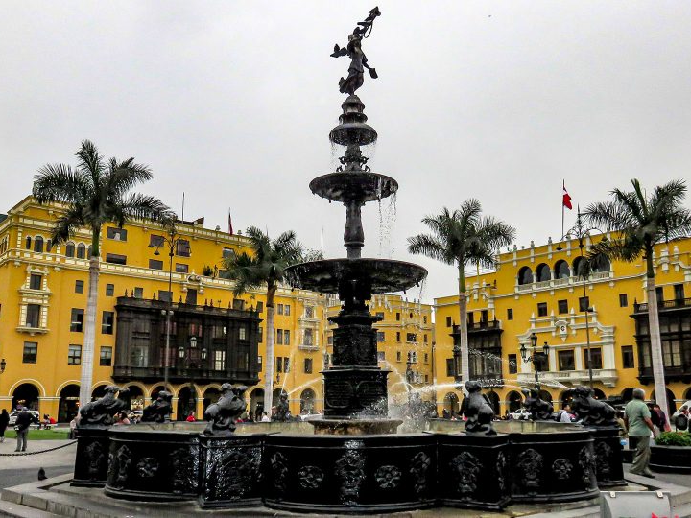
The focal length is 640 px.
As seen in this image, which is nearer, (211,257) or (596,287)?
(596,287)

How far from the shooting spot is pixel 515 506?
26.9 feet

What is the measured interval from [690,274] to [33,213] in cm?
5409

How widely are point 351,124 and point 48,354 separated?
47370mm

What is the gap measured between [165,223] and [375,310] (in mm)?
38654

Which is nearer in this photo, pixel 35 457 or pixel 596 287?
pixel 35 457

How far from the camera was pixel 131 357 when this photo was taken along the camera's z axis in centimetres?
5469

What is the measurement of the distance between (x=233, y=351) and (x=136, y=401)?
10.6 m

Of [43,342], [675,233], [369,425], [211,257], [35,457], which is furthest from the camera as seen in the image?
[211,257]

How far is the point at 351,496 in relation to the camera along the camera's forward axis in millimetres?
7676

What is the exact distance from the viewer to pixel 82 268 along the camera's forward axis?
55371 mm

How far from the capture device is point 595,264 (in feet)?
114

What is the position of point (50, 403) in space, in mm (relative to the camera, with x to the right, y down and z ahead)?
(-23630, 11565, 50870)

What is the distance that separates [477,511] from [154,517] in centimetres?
398

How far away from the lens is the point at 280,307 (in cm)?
6693

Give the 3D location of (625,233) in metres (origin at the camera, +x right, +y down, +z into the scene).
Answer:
(13.47, -1.22, 30.63)

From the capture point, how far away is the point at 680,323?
49.7m

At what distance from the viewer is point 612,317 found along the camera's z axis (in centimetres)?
5357

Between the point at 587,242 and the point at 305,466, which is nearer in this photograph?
the point at 305,466

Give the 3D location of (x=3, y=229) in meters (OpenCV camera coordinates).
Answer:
(-30.05, -2.57, 55.80)

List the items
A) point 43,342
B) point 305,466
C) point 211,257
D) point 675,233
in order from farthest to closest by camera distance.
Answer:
point 211,257
point 43,342
point 675,233
point 305,466

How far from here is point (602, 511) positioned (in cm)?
468

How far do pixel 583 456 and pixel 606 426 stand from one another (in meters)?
1.99
